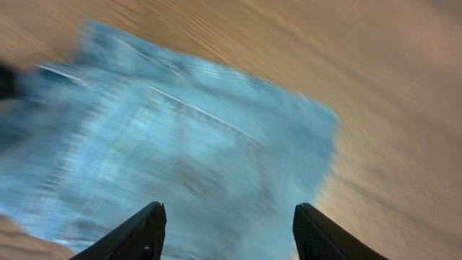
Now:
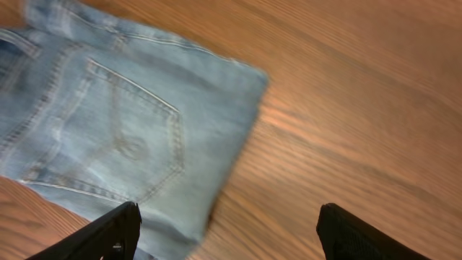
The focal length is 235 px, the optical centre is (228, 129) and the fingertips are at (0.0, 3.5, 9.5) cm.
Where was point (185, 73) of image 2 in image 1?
[257, 105]
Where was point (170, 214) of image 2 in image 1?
out of view
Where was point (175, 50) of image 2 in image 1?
[241, 85]
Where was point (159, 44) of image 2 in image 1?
[223, 79]
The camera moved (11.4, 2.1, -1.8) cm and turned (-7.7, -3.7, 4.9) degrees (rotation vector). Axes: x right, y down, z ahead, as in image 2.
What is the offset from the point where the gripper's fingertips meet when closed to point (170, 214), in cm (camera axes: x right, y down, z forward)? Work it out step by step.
In image 1: out of view, so can't triangulate
Depth ≈ 24.0 cm
Right of the camera ≈ -6.1 cm
Down from the camera ≈ 8.8 cm
From the fingertips = (right, down, depth) − fingertips = (-6.1, 8.8, 24.0) − (0.0, 3.5, 9.5) = (-6.1, 5.3, 14.5) cm
Is that point where the fingertips would close? no
